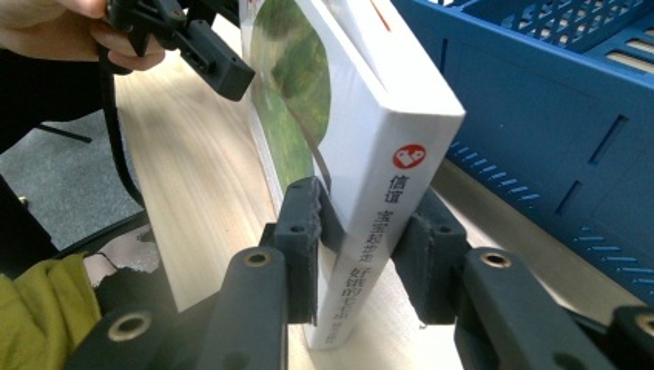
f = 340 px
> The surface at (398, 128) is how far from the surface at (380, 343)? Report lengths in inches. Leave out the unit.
4.9
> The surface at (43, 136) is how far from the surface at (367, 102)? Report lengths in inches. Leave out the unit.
81.0
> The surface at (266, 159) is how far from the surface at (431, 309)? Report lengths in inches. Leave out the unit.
6.2
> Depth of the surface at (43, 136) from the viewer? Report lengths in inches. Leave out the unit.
62.7
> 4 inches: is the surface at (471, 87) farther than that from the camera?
yes
